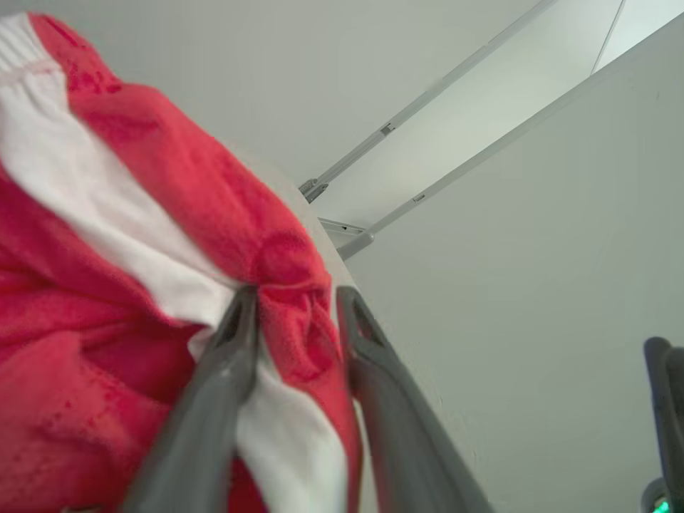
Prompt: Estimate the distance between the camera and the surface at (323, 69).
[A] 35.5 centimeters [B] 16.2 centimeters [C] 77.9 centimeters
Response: C

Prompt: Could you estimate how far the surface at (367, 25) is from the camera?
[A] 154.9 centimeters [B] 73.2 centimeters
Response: B

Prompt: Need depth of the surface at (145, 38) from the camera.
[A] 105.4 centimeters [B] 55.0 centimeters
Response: B

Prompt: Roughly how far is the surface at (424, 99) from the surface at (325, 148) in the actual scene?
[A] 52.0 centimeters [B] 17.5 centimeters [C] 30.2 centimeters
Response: C

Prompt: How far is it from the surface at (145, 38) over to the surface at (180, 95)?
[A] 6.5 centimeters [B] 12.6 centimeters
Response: B

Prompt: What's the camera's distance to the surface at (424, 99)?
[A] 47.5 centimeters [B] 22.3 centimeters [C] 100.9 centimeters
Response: C

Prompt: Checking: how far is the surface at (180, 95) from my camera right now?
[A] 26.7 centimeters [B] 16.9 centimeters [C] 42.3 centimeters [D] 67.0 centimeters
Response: D

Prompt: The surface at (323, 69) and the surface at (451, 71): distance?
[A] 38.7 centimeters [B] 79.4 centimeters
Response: A

